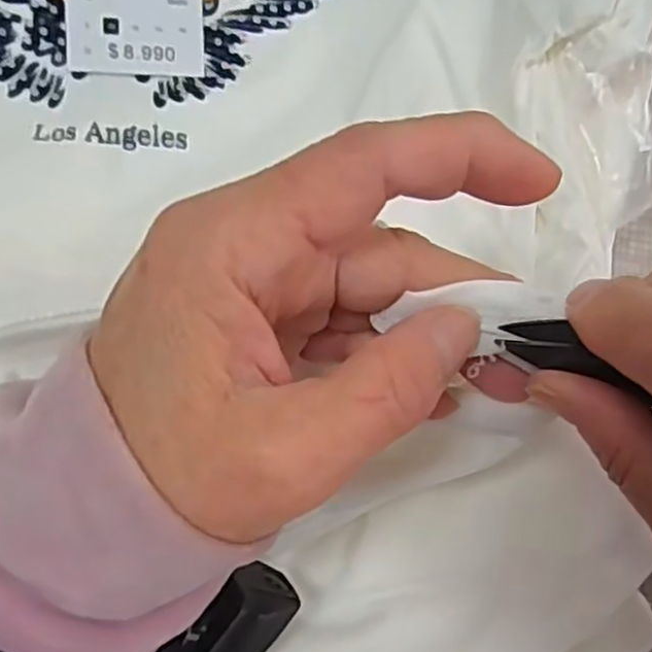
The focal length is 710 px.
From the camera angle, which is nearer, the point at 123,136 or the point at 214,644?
the point at 214,644

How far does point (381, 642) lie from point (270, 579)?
0.147 feet

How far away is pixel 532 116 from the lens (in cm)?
25.2

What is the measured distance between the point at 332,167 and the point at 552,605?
163 mm

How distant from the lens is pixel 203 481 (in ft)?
0.47

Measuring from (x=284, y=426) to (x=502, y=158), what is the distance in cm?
7.3

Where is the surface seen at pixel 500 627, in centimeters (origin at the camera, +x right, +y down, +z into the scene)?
(5.9, 10.2, 22.2)

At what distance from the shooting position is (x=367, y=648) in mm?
224

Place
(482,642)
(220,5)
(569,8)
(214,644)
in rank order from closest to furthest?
(214,644)
(482,642)
(569,8)
(220,5)

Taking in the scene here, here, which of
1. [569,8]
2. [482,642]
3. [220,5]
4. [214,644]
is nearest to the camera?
[214,644]

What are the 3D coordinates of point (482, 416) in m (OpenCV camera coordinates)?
(0.046, 0.027, 0.197)

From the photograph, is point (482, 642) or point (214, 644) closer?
point (214, 644)

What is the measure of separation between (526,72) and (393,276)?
127 millimetres

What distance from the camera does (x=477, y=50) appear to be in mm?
265

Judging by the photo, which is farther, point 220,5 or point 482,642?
point 220,5

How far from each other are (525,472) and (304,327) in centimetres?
9.6

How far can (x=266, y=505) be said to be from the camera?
0.462 ft

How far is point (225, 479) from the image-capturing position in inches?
5.62

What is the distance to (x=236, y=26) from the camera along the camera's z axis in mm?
281

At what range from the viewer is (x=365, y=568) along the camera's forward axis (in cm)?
23.3

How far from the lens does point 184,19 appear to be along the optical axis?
28.1 cm

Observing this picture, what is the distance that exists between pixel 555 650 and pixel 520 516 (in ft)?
0.15

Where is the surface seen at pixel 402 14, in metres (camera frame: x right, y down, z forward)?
(0.031, -0.109, 0.274)
